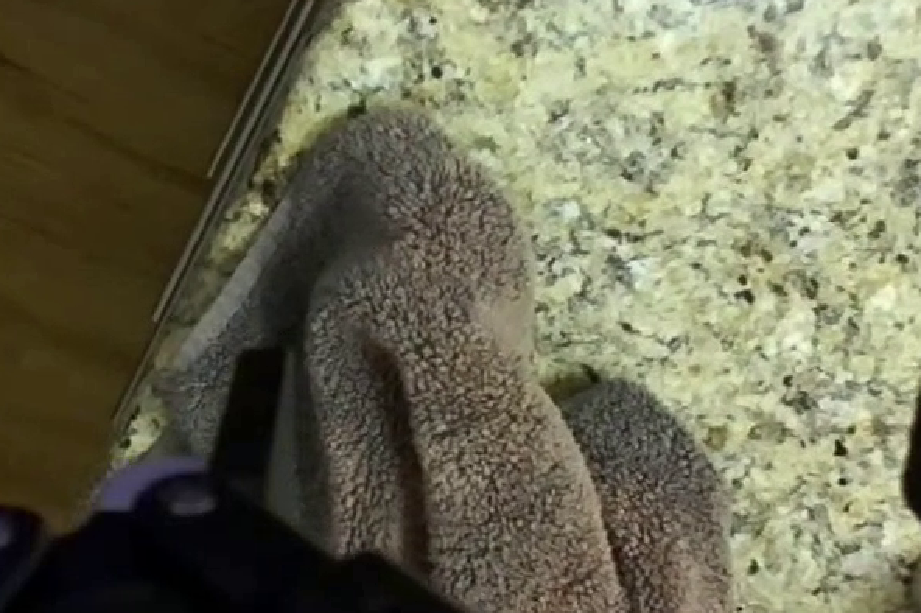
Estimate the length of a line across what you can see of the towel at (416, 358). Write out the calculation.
Physical size ≈ 19.9 cm
Edge pixels: (247, 250), (728, 560)
Size in the image = √((728 − 247)² + (560 − 250)²) = 572 px
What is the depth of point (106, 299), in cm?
133.7
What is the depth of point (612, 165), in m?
0.408
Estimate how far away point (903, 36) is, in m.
0.396
